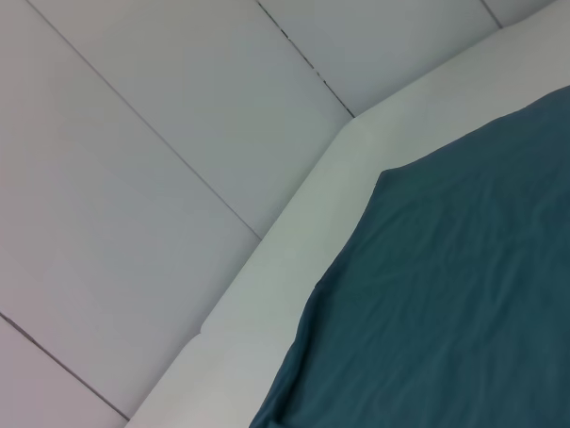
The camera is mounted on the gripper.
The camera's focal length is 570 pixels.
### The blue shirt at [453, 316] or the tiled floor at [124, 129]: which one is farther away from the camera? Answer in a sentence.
The tiled floor is farther.

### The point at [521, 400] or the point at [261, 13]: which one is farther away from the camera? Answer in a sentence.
The point at [261, 13] is farther.

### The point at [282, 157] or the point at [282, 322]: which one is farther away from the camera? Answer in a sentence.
The point at [282, 157] is farther.

